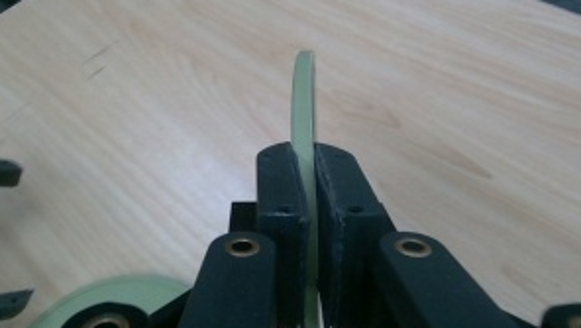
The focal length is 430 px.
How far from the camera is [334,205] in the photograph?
0.080 meters

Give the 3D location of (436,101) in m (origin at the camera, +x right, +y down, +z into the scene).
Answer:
(0.113, -0.049, 0.336)

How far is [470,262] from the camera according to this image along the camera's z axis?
271 millimetres

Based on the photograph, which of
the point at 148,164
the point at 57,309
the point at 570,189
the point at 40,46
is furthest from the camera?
the point at 40,46

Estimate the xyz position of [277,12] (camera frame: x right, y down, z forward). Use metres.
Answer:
(-0.013, -0.145, 0.404)

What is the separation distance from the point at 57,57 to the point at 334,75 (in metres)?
0.267

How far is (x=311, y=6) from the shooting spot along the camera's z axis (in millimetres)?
404

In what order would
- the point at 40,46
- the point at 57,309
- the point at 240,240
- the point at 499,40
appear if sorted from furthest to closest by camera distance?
the point at 40,46 → the point at 499,40 → the point at 57,309 → the point at 240,240

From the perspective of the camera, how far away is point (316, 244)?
0.298ft

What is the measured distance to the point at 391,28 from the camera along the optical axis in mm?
380

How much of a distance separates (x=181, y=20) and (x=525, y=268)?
0.351m

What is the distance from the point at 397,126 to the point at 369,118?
2.1 centimetres

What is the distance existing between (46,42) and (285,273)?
1.428 feet

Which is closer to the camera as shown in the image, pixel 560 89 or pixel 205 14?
pixel 560 89

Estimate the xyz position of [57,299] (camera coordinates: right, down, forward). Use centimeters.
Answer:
(-15.4, 9.0, 27.5)

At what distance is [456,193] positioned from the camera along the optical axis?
0.969 ft

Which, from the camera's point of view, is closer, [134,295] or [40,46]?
[134,295]

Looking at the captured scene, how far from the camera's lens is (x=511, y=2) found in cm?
38.6

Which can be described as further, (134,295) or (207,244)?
(207,244)

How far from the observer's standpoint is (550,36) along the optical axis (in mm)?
362

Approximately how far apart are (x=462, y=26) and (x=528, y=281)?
0.723 ft

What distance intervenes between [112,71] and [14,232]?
16.1 cm

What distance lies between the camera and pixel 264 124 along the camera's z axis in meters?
0.337
